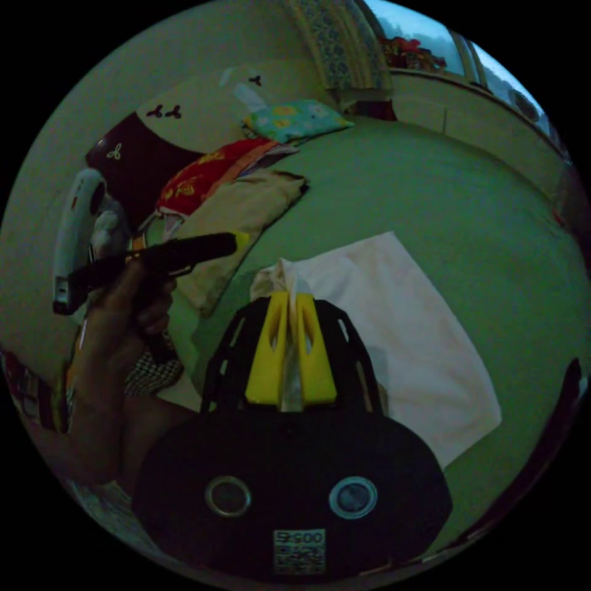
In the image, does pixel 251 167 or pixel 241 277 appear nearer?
pixel 241 277

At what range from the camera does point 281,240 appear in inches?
17.06

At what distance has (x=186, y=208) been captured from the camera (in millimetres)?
713

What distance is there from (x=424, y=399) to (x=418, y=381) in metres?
0.03

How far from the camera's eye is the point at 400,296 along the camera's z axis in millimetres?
273

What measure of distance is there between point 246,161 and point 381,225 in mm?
866

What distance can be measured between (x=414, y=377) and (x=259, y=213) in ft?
1.74

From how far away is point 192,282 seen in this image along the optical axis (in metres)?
0.44

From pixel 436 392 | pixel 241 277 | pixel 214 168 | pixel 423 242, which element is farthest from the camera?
pixel 214 168

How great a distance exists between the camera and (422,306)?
0.827 feet

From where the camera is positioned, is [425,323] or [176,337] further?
[176,337]

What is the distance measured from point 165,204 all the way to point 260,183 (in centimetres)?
64.5

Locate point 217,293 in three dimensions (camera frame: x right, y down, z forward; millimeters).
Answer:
(-207, -21, 419)

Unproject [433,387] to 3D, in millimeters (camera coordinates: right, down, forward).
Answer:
(206, 129, 194)

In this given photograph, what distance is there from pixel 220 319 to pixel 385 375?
36.9cm

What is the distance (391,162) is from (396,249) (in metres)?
0.51

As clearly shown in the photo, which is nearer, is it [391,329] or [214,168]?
[391,329]

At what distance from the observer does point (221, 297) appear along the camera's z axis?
0.42 meters

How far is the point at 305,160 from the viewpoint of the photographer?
0.69 metres

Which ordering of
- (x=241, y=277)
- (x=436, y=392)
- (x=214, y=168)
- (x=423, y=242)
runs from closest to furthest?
(x=436, y=392) < (x=423, y=242) < (x=241, y=277) < (x=214, y=168)

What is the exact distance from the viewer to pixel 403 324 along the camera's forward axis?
253mm

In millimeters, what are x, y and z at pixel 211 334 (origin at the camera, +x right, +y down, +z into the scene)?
(-211, 80, 391)

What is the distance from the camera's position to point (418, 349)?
0.746 ft
